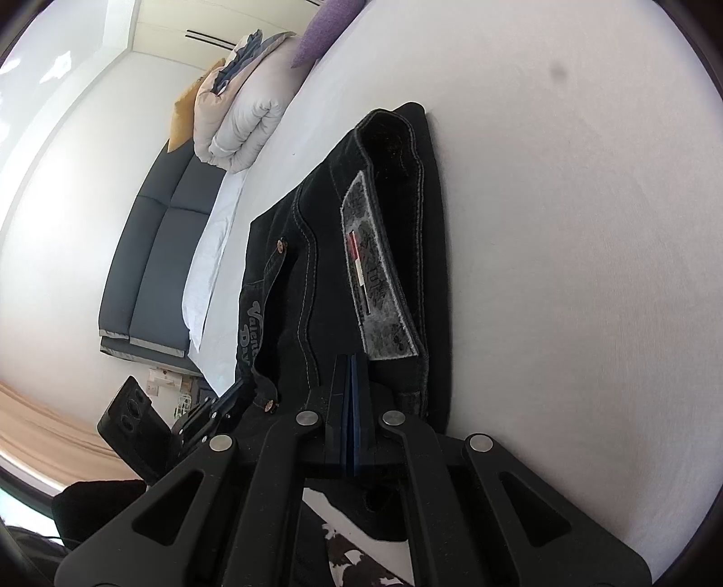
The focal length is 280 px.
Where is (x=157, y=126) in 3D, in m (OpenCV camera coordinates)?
(-1.732, -1.420, 1.548)

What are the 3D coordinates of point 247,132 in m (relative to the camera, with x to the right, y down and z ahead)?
(-0.524, -0.733, 1.027)

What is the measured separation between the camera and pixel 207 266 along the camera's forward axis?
133.1 centimetres

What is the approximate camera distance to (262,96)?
88.6 cm

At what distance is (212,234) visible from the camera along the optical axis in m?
1.403

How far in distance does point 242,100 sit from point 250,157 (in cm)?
33.6

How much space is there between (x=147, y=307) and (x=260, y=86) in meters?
1.531

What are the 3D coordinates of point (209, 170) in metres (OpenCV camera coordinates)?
(-1.212, -0.985, 1.807)

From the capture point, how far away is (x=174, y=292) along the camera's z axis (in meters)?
1.625

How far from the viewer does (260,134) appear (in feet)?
3.380

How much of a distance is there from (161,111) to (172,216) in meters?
1.063

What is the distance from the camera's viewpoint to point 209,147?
1179mm

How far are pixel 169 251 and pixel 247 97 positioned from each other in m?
1.282

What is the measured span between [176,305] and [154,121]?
160.8cm

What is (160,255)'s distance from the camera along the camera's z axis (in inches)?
63.44

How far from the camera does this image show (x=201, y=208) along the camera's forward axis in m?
1.802

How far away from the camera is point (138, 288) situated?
1.487 meters

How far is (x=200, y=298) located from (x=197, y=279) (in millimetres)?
144
